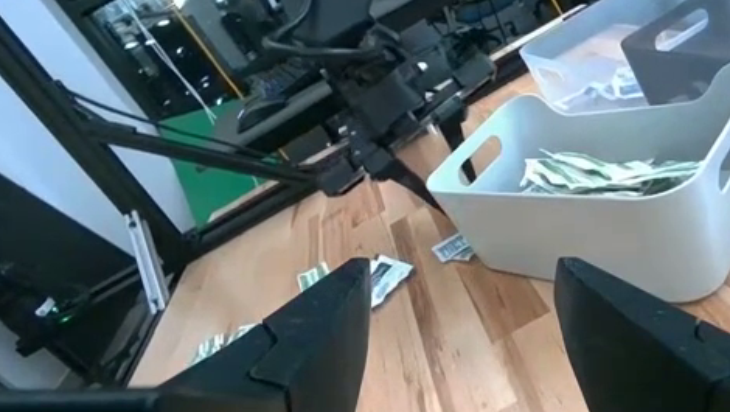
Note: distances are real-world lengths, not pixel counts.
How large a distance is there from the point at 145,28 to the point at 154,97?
45.1 centimetres

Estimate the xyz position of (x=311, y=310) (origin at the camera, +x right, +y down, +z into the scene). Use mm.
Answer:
(-8, 16, 80)

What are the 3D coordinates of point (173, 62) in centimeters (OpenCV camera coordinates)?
(-130.0, -98.4, 356.0)

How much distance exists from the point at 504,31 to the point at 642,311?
138.42 inches

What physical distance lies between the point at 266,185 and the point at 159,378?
1.264 ft

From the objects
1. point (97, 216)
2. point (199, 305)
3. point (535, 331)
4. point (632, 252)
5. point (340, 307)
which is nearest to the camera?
point (340, 307)

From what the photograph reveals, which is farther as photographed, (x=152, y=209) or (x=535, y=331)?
(x=152, y=209)

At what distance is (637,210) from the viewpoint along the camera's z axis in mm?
235

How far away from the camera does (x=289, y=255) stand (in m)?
0.617

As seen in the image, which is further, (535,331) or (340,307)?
(535,331)

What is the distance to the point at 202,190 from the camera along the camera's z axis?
3165mm

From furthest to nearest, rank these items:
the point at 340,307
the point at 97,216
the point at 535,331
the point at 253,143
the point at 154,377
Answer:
the point at 97,216, the point at 253,143, the point at 154,377, the point at 535,331, the point at 340,307

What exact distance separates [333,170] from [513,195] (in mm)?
201

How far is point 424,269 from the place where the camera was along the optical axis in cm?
43.3

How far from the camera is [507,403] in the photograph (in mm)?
279

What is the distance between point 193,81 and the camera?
3626 millimetres

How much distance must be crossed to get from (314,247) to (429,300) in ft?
0.764

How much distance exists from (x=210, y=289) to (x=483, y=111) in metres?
0.432

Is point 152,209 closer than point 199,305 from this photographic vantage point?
No

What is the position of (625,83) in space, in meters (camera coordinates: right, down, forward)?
(0.273, -0.129, 0.492)

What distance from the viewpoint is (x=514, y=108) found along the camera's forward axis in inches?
16.37

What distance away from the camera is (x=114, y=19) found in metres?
3.438

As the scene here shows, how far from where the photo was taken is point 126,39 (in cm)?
346.9
